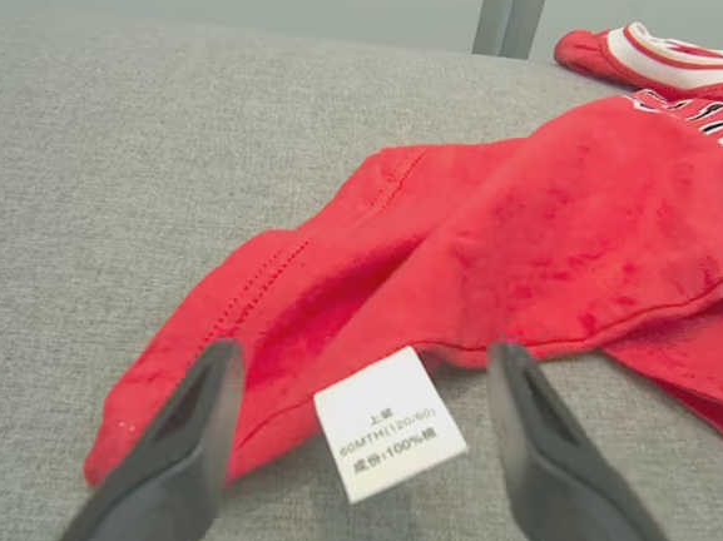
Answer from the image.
Q: right or left: where does the garment located at 716,218 have to go to get to the label located at 392,437?
A: left
Q: To reach the label located at 392,437, which is stationary, would the garment located at 716,218 move closer to the camera or farther from the camera?
A: closer
Q: From this view, does the label located at 392,437 appear narrower than 1 cm? Yes or no?
A: No.
